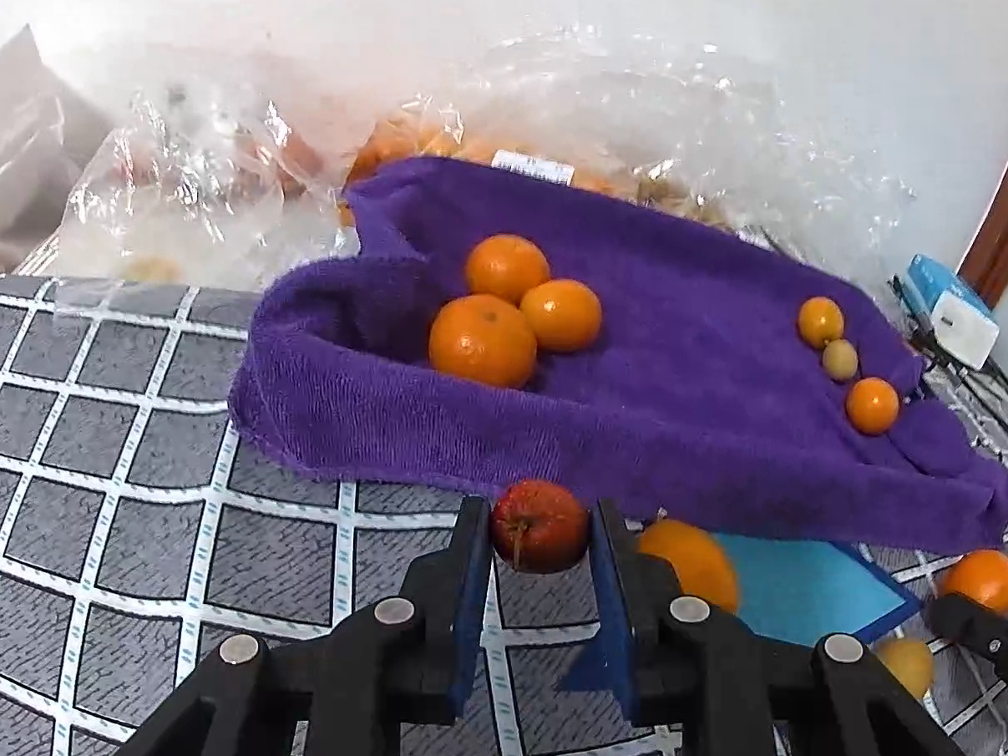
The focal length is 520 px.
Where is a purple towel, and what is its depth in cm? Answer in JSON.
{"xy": [697, 407], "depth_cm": 22.2}
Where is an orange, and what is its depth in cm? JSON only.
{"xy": [479, 339], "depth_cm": 17.7}
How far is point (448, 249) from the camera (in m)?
0.258
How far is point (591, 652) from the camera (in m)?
0.134
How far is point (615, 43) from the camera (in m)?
0.310
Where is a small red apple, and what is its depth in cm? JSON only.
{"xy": [539, 524], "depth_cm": 10.4}
